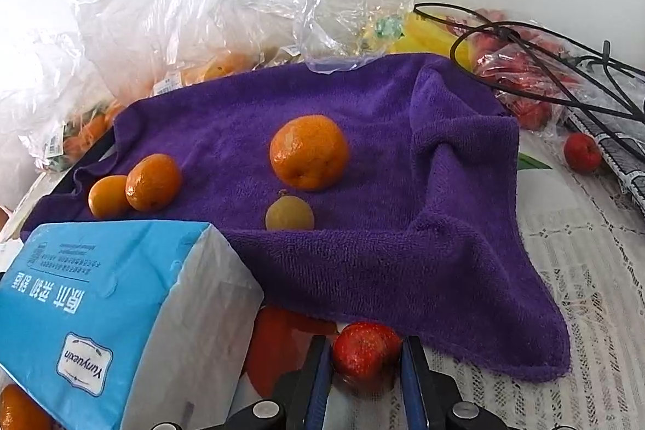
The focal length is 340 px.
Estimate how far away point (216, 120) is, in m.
0.276
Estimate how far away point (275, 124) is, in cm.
25.2
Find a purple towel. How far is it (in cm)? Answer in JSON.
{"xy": [337, 238], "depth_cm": 11.9}
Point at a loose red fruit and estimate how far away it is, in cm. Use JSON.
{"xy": [582, 152], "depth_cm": 17.8}
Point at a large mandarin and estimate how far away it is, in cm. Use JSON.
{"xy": [309, 153], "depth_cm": 16.4}
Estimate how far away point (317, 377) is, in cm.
9.2
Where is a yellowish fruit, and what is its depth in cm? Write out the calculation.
Pixel: (289, 213)
Edges: (266, 213), (312, 212)
Size in the image = sqrt((312 - 266)**2 + (213 - 212)**2) = 46 px
Physical size ~ 2.2 cm
Depth = focal length * physical size / size in the image = 340 * 2.2 / 46 = 16.3 cm
